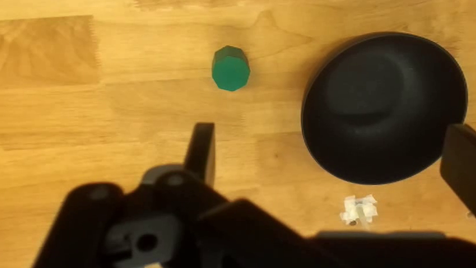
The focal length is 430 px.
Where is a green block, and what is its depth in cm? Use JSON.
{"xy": [231, 70], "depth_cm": 43.2}
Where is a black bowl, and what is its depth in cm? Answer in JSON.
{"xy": [386, 93], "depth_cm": 49.2}
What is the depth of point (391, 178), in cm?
46.6
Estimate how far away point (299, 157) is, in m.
0.53
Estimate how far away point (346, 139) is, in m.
0.50
